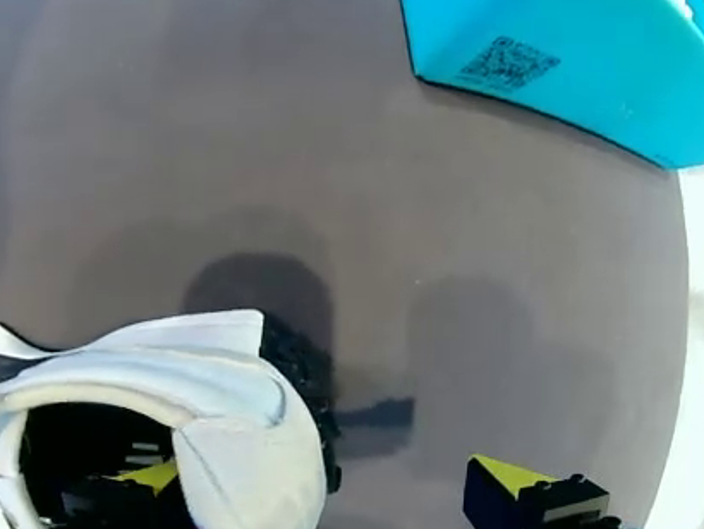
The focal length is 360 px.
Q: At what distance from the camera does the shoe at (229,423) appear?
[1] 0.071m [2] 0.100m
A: 1
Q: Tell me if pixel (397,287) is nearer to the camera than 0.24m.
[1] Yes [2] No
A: 1
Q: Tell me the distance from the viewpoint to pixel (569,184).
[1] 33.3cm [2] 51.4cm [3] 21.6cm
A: 3
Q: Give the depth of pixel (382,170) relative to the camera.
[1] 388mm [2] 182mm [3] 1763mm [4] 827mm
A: 2
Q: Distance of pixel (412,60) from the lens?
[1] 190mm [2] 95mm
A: 1
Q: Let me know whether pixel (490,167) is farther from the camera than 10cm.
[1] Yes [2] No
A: 1
